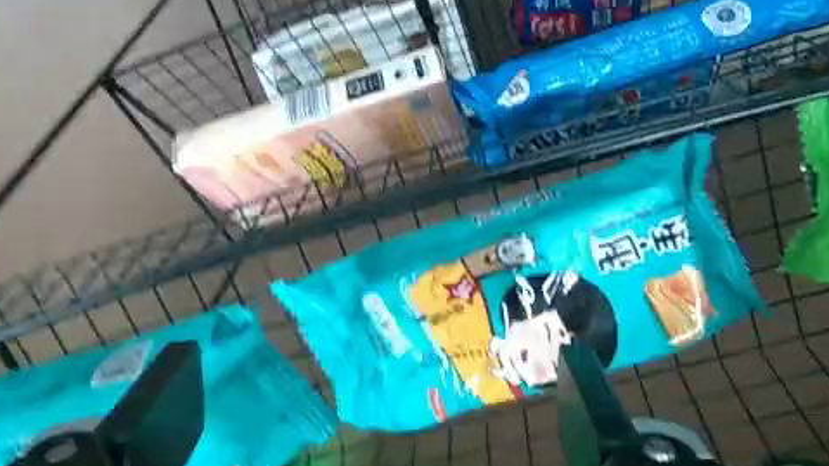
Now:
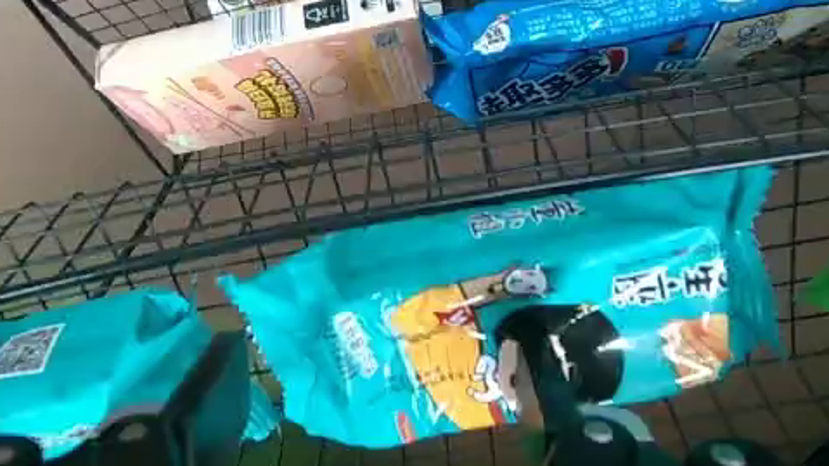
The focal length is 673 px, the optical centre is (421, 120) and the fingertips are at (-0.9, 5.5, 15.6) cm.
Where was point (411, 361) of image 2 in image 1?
[435, 339]
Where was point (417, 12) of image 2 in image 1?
[444, 76]
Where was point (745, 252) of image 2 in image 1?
[706, 218]
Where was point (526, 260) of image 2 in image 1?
[514, 232]
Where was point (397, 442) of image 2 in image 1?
[432, 420]
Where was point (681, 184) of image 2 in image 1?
[642, 163]
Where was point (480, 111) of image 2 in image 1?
[512, 160]
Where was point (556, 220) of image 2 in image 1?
[542, 204]
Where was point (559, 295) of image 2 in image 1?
[548, 263]
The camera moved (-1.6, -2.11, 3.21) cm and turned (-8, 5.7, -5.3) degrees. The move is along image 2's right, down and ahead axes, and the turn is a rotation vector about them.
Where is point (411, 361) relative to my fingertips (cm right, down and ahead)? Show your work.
In image 1: (435, 339)
Lens distortion: small
With the camera's turn undone = (435, 339) rotated by (8, -5.7, 5.3) degrees = (353, 237)
Parallax in y = 237 − 361 = -124 px
Pixels from centre = 237 − 120 = 117 px
Depth = (focal length × move down − pixels from centre × move ahead) ÷ parallax = (673 × (-2.11) − 117 × 3.21) ÷ (-124) = (-1420.03 − 375.57) ÷ (-124) = -1795.6 ÷ (-124) = 14.5 cm
Right of the camera = (x − centre x) × depth ÷ focal length = (411 − 421) × 14.5 ÷ 673 = -0.2 cm
Down from the camera = (y − centre y) × depth ÷ focal length = (361 − 120) × 14.5 ÷ 673 = 5.2 cm
From the fingertips = (right, down, depth) − fingertips = (-0.2, 5.2, 14.5) − (-0.9, 5.5, 15.6) = (0.7, -0.3, -1.1) cm
Is that point where the fingertips would close? yes
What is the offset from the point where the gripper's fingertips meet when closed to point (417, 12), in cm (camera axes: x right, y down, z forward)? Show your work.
In image 1: (444, 76)
Lens distortion: small
With the camera's turn undone = (444, 76) rotated by (8, -5.7, 5.3) degrees = (385, -21)
Parallax in y = -21 − 12 = -33 px
Pixels from centre = -21 − 120 = -141 px
Depth = (focal length × move down − pixels from centre × move ahead) ÷ parallax = (673 × (-2.11) − (-141) × 3.21) ÷ (-33) = (-1420.03 − (-452.61)) ÷ (-33) = -967.42 ÷ (-33) = 29.3 cm
Right of the camera = (x − centre x) × depth ÷ focal length = (417 − 421) × 29.3 ÷ 673 = -0.2 cm
Down from the camera = (y − centre y) × depth ÷ focal length = (12 − 120) × 29.3 ÷ 673 = -4.7 cm
From the fingertips = (right, down, depth) − fingertips = (-0.2, -4.7, 29.3) − (-0.9, 5.5, 15.6) = (0.7, -10.2, 13.7) cm
Is that point where the fingertips would close? no
